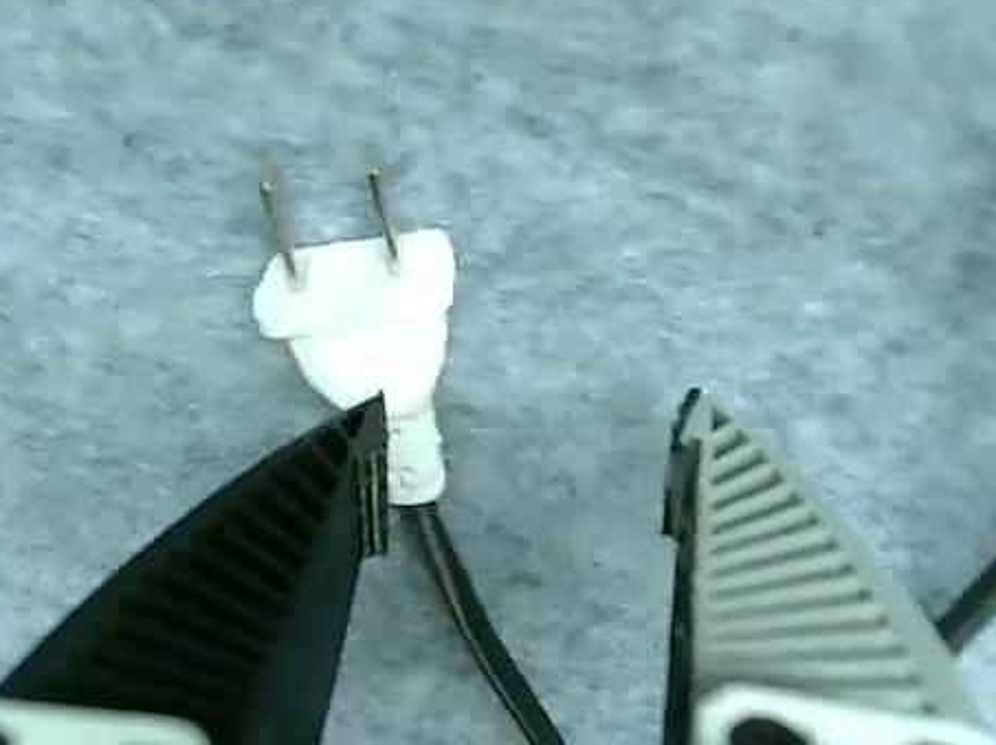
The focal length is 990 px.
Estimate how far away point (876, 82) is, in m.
0.121
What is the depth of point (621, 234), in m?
0.130
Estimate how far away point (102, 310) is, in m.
0.138
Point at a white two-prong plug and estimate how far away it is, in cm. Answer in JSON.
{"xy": [359, 308], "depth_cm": 13.4}
